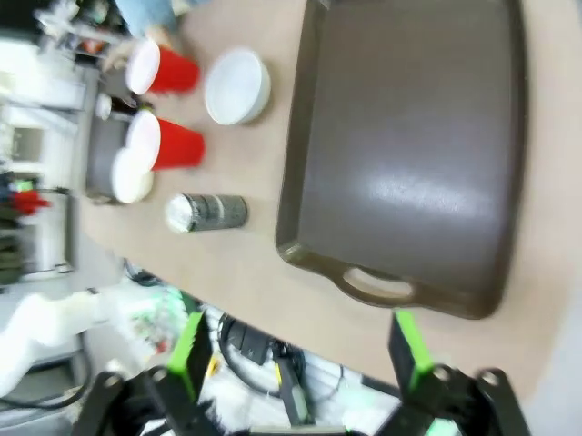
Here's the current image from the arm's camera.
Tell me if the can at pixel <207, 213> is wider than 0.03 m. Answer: yes
